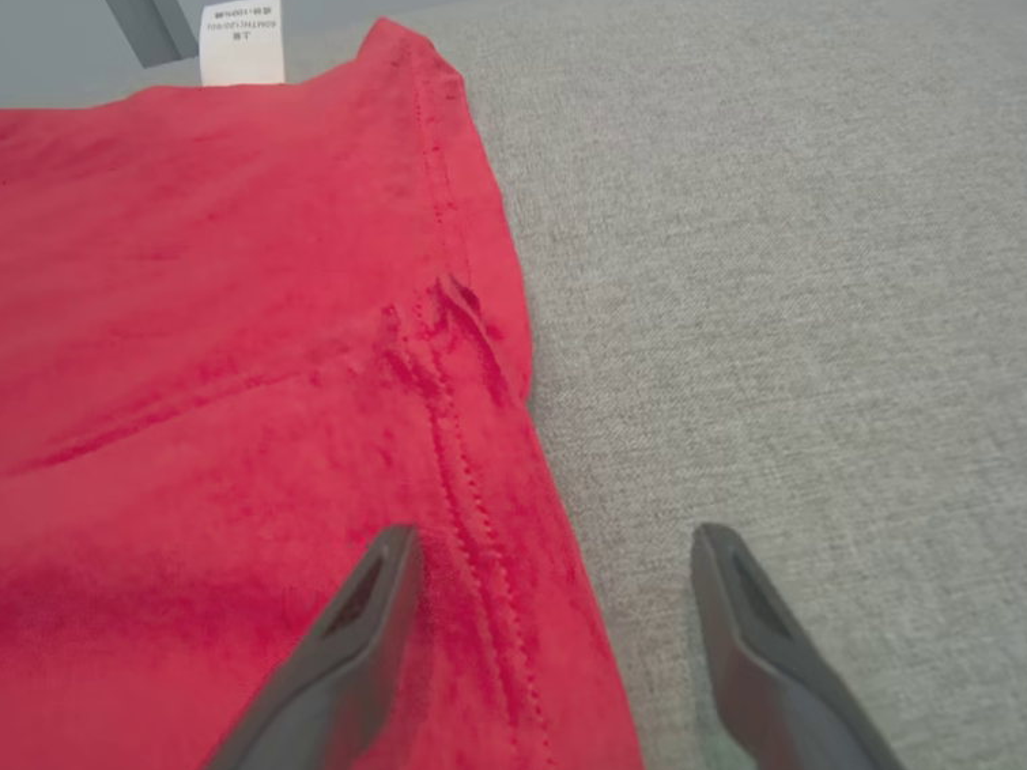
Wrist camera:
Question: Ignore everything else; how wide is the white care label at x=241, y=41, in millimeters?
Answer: 26 mm

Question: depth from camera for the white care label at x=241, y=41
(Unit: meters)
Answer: 0.210 m

